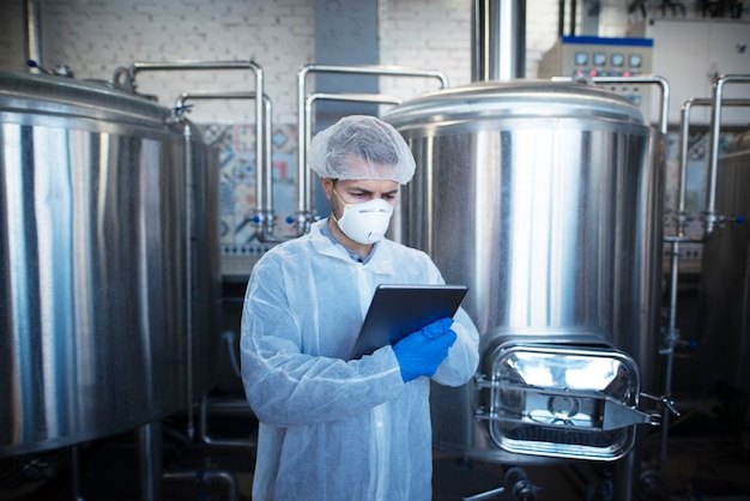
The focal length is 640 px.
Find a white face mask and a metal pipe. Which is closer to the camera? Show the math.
White face mask: pixel (366, 219), depth: about 131.7 cm
Metal pipe: pixel (188, 267), depth: about 205.8 cm
Depths: 131.7 < 205.8
Closer to the camera: white face mask
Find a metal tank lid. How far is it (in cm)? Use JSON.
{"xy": [512, 104], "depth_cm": 172.6}
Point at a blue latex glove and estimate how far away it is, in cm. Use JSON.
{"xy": [424, 349], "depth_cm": 127.2}
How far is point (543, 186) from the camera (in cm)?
168.5
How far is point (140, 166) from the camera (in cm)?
183.2
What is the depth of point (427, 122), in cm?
178.9
